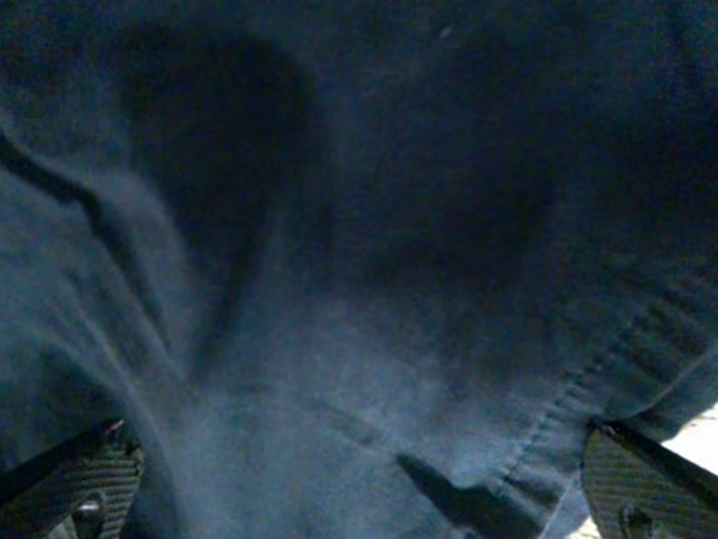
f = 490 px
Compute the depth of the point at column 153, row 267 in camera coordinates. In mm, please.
129 millimetres

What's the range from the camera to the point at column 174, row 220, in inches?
4.8 inches

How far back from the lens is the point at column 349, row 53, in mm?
91 millimetres

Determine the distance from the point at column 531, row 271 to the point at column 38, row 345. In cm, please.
16.1 centimetres

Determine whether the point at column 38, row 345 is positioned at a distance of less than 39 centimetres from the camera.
Yes

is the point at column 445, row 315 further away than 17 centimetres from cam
No

